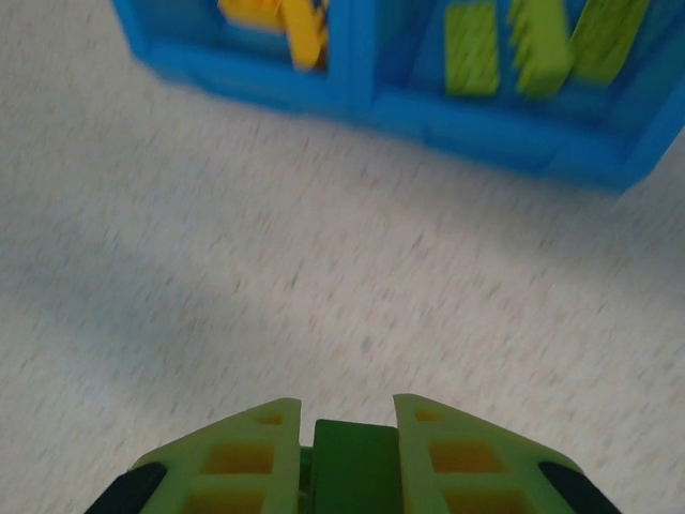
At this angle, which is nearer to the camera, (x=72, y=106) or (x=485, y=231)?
(x=485, y=231)

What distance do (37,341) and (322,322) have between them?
22.4cm

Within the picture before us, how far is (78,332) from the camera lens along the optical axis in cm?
30.9

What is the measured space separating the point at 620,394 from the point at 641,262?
77 mm

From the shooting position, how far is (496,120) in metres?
0.21

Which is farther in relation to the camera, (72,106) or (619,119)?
(72,106)

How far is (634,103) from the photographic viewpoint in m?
0.20

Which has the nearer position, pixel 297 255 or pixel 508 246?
pixel 508 246

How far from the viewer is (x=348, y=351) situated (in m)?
0.27

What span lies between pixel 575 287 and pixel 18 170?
0.43 meters

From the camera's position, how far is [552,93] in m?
0.26

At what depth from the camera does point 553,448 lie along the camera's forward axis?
0.23 meters

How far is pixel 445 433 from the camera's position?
7.1 centimetres

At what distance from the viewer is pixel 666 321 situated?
0.23m

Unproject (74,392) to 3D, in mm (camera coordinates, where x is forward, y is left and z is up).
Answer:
(302, 196, -96)

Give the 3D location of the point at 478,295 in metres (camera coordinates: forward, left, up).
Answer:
(0.257, -0.083, -0.021)

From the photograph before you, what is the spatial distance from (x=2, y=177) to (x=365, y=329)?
0.33m

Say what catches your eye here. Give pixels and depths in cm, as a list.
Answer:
- green lego (359, 464): 7.1 cm
